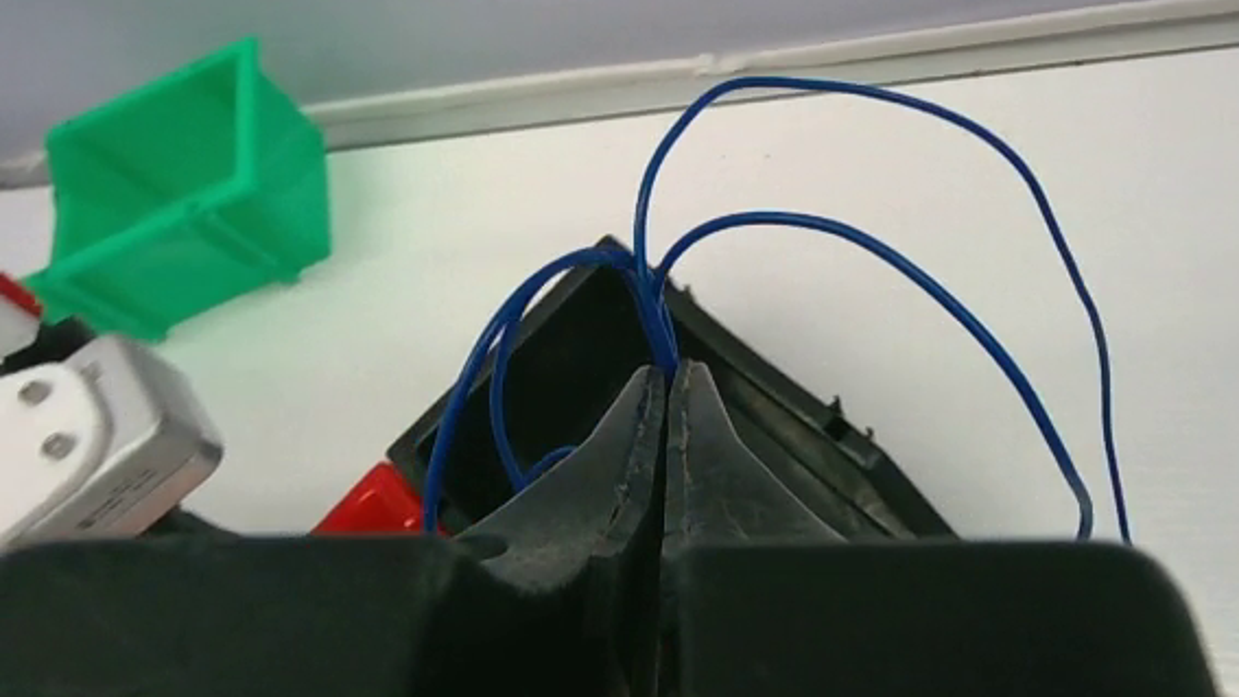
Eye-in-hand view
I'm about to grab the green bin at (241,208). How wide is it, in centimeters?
16.7 cm.
